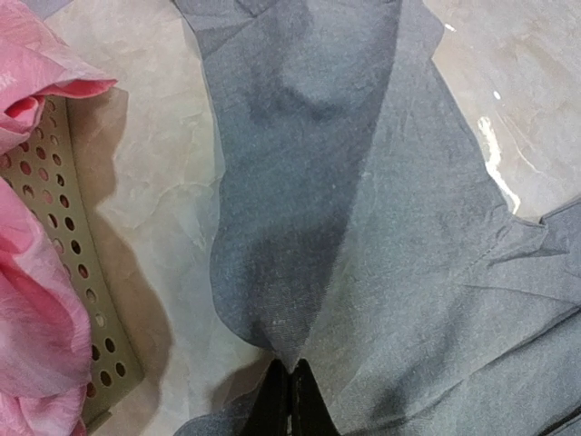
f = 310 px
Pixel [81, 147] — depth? ~182 millimeters
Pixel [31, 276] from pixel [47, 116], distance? ~133 millimeters
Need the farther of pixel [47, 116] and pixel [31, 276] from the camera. Pixel [47, 116]
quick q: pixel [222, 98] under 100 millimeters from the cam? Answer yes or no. No
